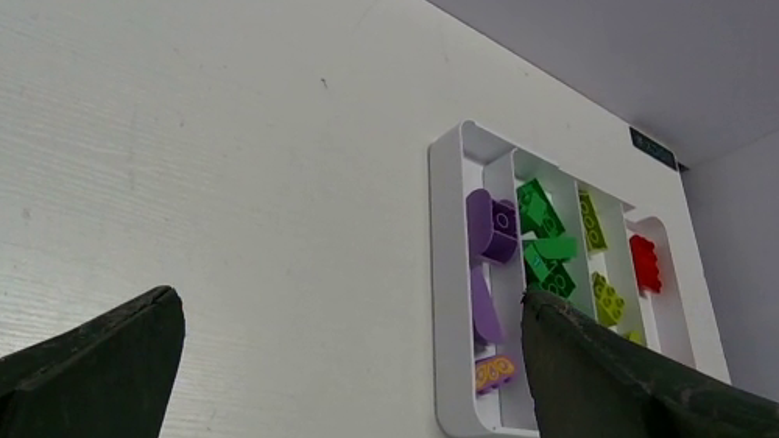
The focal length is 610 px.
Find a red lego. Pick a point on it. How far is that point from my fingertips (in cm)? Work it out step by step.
Where the fingertips would meet: pixel (349, 302), depth ≈ 14.9 cm
Red lego: pixel (644, 251), depth ≈ 69.0 cm
Forward = object depth - fingertip depth = 69.0 - 14.9 = 54.1 cm
Right of the fingertips ≈ 31.4 cm
Down from the fingertips ≈ 0.4 cm
Distance = sqrt(forward^2 + right^2 + down^2) = sqrt(54.1^2 + 31.4^2 + 0.4^2) = 62.6 cm
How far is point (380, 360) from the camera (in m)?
0.448
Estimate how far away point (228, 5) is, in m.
0.486
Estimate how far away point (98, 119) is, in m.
0.388
